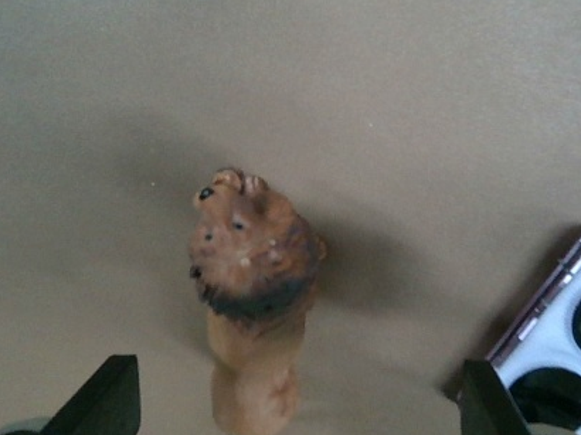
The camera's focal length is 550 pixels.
Find the gripper displacement, left-right and up-down in the camera view, that aligns it with the lion statue at pixel (x=250, y=301).
1) left 0.4 inches, up 1.5 inches 2) left 0.4 inches, down 1.5 inches
-> 1
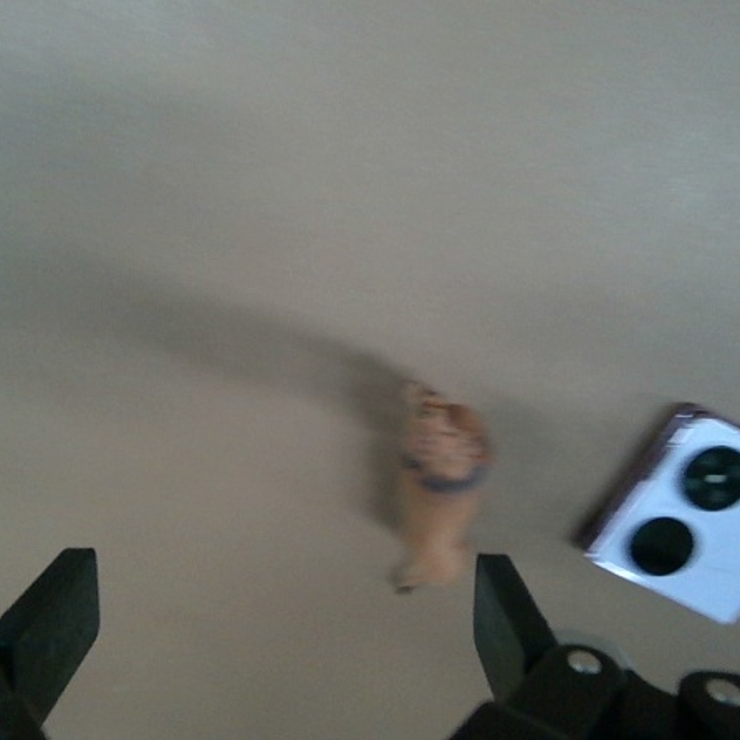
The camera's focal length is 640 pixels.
Find the gripper displacement, left-right and up-down in the camera view, that aligns it with the lion statue at pixel (x=437, y=482).
1) right 2.0 inches, up 0.3 inches 2) left 2.0 inches, up 0.3 inches
-> 1
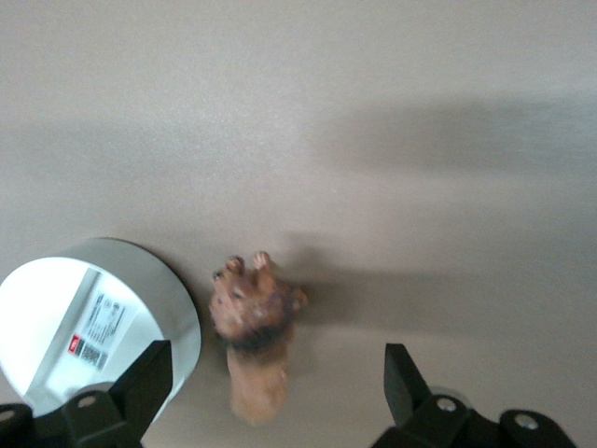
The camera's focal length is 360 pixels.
Find the gripper displacement, left-right and up-down in the camera view, that aligns it with the reddish-brown lion statue at pixel (x=253, y=337).
1) left 0.3 inches, down 0.8 inches 2) left 0.3 inches, up 0.8 inches
-> 2
